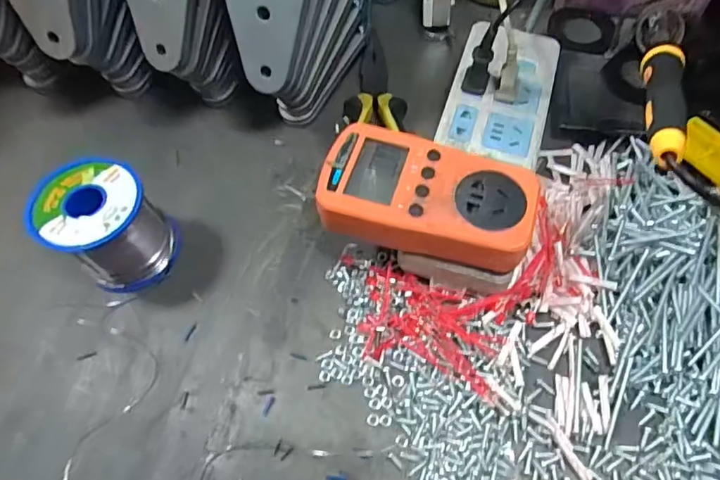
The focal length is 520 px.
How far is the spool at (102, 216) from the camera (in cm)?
34.2
